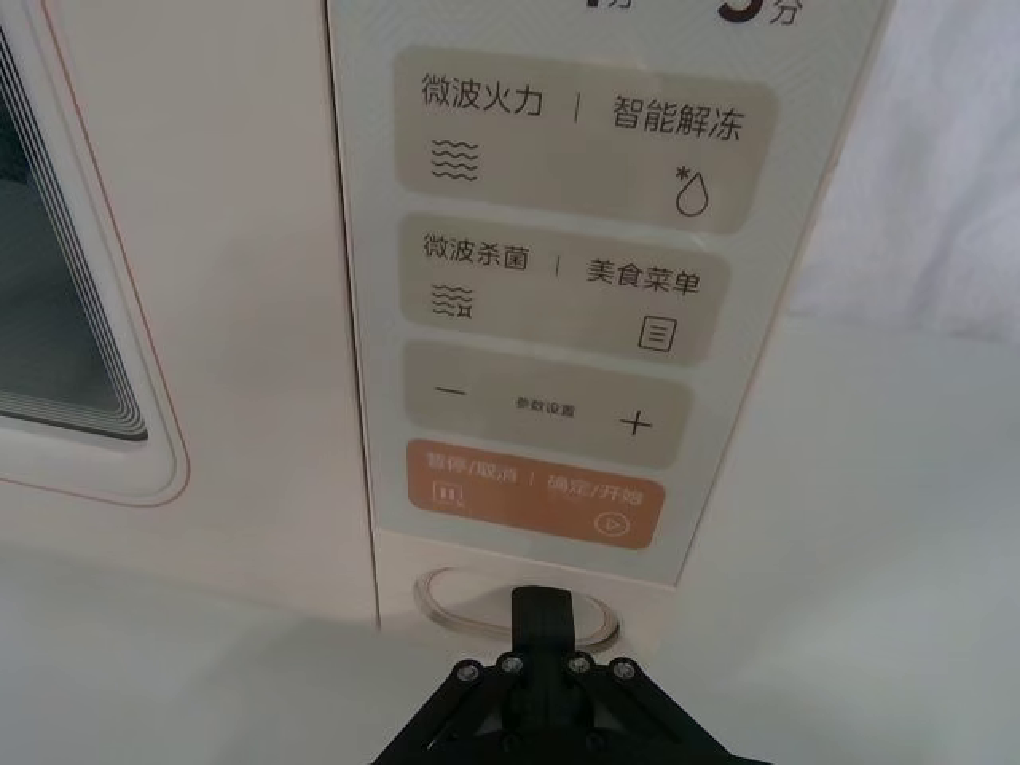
Query: Guess the length of the button at (622, 418). No need to be exact.
Result: 58 mm
